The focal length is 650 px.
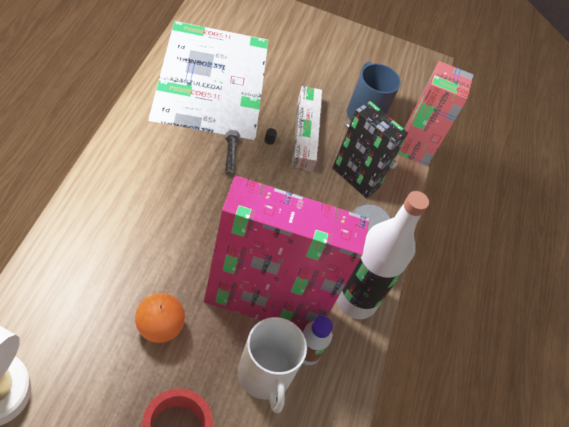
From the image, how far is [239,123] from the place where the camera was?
130.2 centimetres

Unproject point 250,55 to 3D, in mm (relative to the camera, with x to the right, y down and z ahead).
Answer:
(-75, -344, 1418)

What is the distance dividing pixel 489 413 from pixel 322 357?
3.626 feet

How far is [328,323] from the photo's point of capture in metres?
0.98

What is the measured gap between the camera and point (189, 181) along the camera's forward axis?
3.942ft

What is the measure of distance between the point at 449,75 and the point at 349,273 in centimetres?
50.1

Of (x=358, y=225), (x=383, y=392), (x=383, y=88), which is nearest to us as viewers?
(x=358, y=225)

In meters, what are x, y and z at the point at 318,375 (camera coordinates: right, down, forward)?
(0.055, 0.258, 1.039)

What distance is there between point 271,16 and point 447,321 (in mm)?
1138

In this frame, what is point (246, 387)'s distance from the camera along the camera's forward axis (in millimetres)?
992

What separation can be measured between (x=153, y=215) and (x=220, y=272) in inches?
9.06

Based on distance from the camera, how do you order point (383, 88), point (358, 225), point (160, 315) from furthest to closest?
point (383, 88) > point (160, 315) > point (358, 225)

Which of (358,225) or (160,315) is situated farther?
(160,315)

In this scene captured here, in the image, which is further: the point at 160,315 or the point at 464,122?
the point at 464,122

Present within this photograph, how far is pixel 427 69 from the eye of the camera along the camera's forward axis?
1.50 metres

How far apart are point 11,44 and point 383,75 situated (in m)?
1.64

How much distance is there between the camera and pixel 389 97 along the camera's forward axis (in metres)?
1.29

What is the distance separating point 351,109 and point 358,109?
0.21 metres

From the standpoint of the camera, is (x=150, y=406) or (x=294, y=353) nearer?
(x=150, y=406)

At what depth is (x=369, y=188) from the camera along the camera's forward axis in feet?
4.05

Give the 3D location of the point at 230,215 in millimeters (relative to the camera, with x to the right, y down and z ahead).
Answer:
(-71, 2, 855)

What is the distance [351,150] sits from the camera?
3.976 feet

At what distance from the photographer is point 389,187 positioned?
1.28 metres
